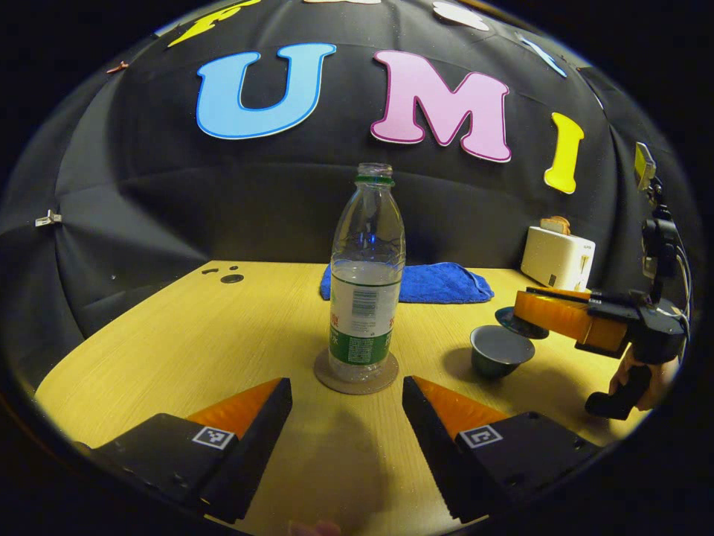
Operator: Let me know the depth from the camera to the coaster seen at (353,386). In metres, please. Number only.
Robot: 0.217
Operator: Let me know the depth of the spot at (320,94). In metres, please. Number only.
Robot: 0.360
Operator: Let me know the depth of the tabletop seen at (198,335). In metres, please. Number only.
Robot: 0.274
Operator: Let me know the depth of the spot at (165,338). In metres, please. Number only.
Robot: 0.249
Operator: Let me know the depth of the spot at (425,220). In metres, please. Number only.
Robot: 0.518
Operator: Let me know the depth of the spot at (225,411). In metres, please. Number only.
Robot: 0.089
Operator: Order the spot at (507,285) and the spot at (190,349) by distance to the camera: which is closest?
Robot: spot at (190,349)
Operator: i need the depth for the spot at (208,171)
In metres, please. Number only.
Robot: 0.420
